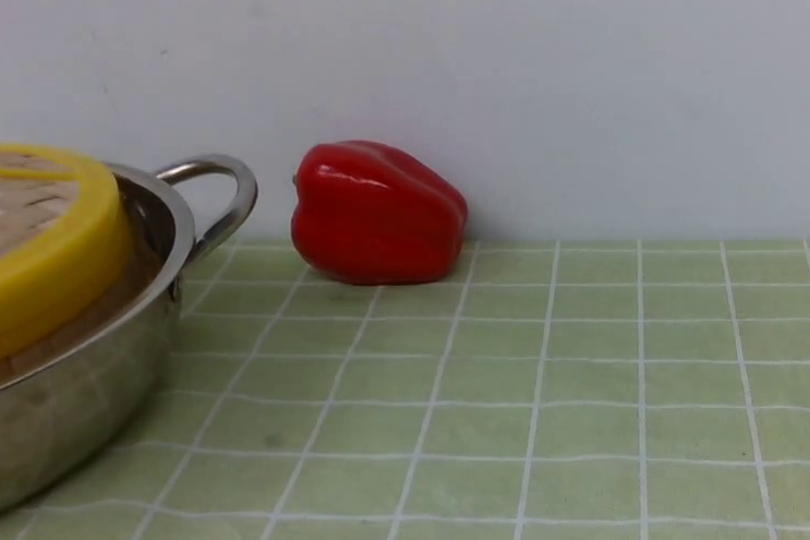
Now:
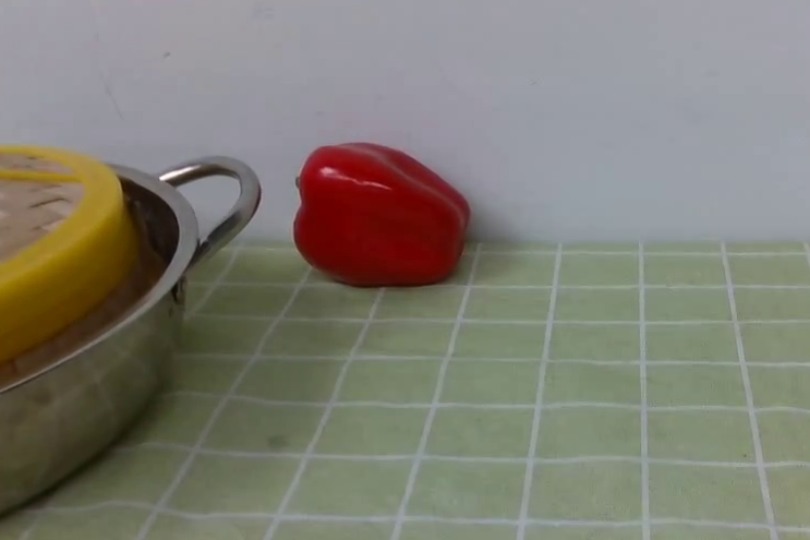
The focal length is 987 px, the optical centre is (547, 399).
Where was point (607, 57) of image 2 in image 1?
[605, 54]
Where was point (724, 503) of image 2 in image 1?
[722, 502]
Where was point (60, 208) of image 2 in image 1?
[55, 207]
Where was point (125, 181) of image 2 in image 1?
[121, 179]
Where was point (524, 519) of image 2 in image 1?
[522, 518]
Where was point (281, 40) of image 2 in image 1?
[278, 38]
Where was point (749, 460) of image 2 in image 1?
[748, 459]
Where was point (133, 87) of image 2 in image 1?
[130, 85]
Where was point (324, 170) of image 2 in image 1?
[321, 168]
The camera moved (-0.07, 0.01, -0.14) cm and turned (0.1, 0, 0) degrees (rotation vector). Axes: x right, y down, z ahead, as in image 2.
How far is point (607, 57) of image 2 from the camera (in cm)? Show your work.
In image 1: (605, 54)
Lens distortion: small
With the camera's turn undone = (605, 54) rotated by (-0.1, 0, 0) degrees = (605, 56)
Disparity in x = 605 - 607 = -2 px, too small to triangulate
Estimated depth ≈ 53.0 cm
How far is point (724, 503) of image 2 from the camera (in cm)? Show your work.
In image 1: (722, 502)
Lens distortion: small
With the camera's turn undone = (722, 502) rotated by (-0.1, 0, 0) degrees = (722, 504)
Disparity in x = 722 - 724 = -2 px, too small to triangulate
Estimated depth ≈ 38.5 cm
